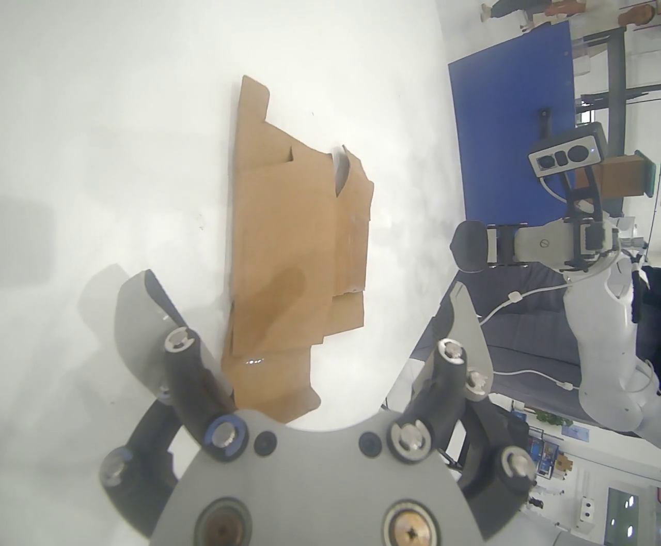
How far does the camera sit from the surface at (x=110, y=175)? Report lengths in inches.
4.4

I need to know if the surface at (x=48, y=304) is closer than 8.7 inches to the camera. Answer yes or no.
Yes

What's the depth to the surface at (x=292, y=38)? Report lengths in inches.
7.2

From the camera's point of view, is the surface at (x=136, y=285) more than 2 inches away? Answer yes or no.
Yes

